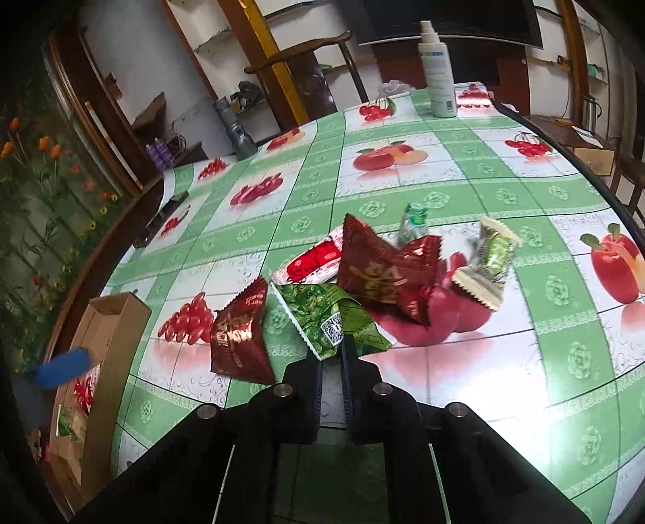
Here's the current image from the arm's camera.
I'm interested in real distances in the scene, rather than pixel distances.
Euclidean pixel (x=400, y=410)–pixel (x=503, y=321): 9.2 cm
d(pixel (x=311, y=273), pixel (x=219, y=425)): 12.1 cm
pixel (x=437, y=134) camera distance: 27.6 cm
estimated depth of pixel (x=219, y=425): 6.0 cm
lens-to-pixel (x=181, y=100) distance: 112.8 cm
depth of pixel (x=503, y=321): 11.4 cm
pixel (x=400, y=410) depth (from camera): 6.7 cm
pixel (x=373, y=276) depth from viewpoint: 12.7 cm
